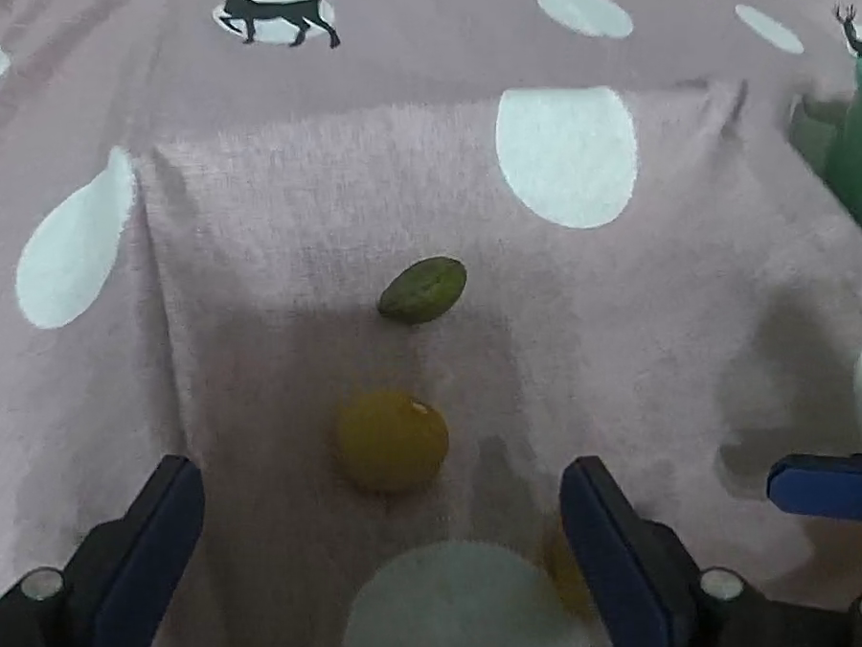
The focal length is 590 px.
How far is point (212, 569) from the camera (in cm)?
12.6
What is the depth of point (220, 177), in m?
0.187
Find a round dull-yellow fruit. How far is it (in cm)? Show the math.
Pixel: (391, 437)
Endpoints: (336, 441), (448, 441)
Size in the image = 448 - 336 = 112 px
True size ≈ 2.9 cm
Depth = focal length × true size / size in the image = 590 × 2.9 / 112 = 15.3 cm
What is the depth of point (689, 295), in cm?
20.3
